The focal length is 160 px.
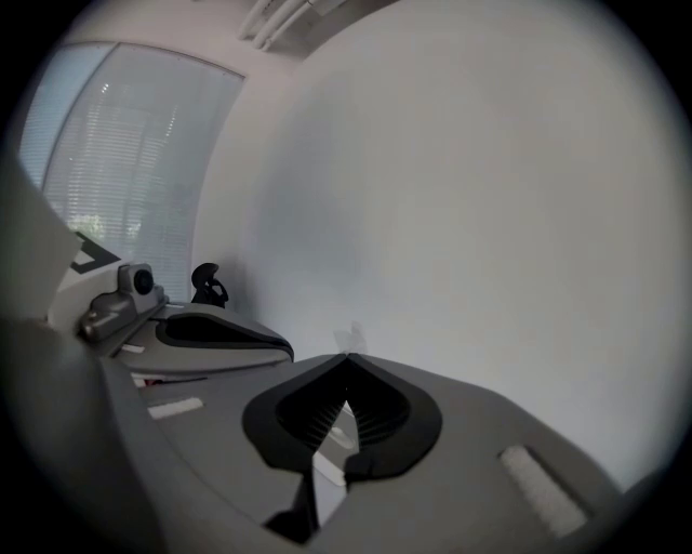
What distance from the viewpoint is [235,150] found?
0.851 metres

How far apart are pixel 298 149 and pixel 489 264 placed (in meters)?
0.748

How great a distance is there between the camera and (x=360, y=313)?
0.383 metres

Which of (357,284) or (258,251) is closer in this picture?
(357,284)

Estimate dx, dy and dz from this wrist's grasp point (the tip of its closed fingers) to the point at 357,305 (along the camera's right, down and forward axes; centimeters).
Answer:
(3.2, 2.4, 28.3)

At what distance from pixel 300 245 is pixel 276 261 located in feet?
0.608

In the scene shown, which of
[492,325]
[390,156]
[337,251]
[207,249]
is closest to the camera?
[492,325]

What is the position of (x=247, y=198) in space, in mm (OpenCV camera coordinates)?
(-683, -515, 956)

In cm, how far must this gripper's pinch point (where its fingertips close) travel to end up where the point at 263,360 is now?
6.1

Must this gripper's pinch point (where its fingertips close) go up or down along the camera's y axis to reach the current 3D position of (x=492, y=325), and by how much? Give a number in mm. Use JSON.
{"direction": "down", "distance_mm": 32}

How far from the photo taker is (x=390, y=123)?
0.313 metres

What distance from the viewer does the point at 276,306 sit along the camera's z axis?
66.0 cm

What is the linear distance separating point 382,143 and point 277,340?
45.2 cm

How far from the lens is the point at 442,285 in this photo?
10.52 inches

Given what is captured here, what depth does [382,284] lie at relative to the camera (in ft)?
1.134

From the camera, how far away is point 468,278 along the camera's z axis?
23.9 cm

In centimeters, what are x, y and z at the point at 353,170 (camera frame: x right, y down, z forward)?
(1.6, -27.5, 39.1)

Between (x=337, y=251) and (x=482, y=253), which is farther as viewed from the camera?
(x=337, y=251)

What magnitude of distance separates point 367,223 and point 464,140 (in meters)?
0.271

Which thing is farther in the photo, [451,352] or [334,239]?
[334,239]

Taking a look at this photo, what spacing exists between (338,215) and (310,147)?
348mm

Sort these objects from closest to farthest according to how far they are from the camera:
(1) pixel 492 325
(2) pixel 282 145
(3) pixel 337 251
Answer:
(1) pixel 492 325
(3) pixel 337 251
(2) pixel 282 145

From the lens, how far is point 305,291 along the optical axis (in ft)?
1.717

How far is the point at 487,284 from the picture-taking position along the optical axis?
219mm

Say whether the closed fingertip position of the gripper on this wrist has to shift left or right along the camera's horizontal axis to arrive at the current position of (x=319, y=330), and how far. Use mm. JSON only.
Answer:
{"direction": "left", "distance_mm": 78}

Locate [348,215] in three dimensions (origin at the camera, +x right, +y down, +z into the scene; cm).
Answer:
(0.4, -14.8, 40.3)

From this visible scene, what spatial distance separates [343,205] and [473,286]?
35.0cm
